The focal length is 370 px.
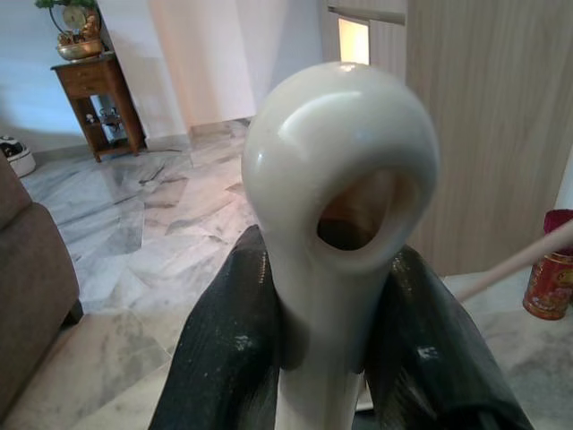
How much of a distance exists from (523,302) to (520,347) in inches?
6.37

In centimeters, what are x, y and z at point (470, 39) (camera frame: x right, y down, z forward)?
(42.0, -40.6, 85.4)

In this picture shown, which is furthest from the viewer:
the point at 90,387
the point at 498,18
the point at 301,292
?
the point at 90,387

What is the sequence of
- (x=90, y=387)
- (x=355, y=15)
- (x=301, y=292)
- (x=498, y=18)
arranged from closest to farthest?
(x=301, y=292), (x=498, y=18), (x=90, y=387), (x=355, y=15)

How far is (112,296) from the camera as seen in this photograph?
1.377m

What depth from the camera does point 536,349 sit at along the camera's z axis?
95.4cm

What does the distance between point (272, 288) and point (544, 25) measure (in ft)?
3.529

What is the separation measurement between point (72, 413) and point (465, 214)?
1.239 metres

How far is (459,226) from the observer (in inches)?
43.74

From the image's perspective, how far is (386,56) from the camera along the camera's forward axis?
1.067 m

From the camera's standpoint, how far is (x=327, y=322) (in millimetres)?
67

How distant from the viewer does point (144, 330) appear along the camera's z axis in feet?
3.981

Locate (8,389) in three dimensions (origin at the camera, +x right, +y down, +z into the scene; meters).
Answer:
(-0.721, 0.449, 0.928)

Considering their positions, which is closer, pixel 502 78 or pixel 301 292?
pixel 301 292

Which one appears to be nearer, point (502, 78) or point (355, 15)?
point (502, 78)

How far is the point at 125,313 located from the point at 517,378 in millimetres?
1216

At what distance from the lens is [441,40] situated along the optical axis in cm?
85.4

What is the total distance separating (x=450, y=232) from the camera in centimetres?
112.3

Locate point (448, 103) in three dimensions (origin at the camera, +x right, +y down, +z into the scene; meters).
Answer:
(0.398, -0.277, 0.919)

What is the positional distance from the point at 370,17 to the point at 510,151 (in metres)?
0.616

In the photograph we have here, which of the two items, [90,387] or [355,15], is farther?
[355,15]

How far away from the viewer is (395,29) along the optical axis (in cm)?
95.1

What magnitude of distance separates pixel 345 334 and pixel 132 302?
4.702ft
